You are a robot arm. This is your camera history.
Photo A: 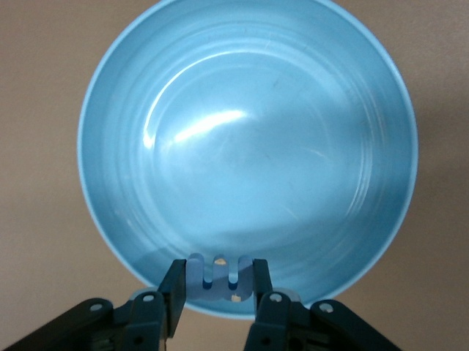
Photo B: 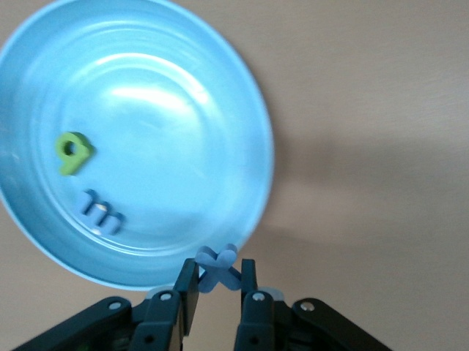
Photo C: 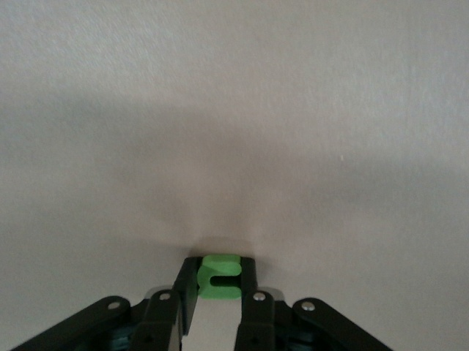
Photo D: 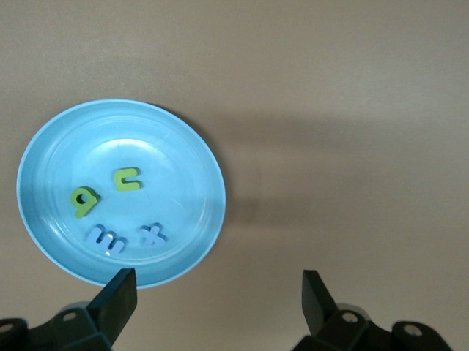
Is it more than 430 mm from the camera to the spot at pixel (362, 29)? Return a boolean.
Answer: false
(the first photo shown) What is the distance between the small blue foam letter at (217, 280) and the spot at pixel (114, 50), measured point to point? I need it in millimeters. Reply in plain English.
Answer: Looks like 141 mm.
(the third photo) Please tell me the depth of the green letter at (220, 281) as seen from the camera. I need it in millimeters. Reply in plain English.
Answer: Its depth is about 150 mm.
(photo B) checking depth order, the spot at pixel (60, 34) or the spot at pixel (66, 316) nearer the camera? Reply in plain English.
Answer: The spot at pixel (60, 34).
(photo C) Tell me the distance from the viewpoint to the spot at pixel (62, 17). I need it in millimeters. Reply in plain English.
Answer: It's roughly 132 mm from the lens.
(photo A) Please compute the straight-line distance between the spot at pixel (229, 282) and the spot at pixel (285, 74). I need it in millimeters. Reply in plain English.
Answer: That's roughly 125 mm.
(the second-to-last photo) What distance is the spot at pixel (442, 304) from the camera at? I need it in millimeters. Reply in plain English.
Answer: Looks like 156 mm.
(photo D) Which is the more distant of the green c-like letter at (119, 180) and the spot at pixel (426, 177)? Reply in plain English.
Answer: the spot at pixel (426, 177)
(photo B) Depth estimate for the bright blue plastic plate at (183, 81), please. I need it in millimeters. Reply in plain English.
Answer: 191 mm or so.
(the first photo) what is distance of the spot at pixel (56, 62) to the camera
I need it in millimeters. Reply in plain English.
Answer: It's roughly 194 mm from the lens.
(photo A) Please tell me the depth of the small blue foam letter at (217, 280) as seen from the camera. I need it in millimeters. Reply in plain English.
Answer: Maybe 148 mm.
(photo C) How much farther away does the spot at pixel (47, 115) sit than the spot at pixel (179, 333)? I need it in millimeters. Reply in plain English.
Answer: The spot at pixel (47, 115) is farther by 29 mm.
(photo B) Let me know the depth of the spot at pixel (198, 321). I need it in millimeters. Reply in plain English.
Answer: The spot at pixel (198, 321) sits about 239 mm away.
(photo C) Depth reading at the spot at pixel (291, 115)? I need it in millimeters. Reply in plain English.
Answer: It's 138 mm away.
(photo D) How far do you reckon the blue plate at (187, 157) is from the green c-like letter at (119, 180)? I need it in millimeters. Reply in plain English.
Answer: Around 73 mm.
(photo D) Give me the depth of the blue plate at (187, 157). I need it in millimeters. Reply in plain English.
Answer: It's 296 mm away.
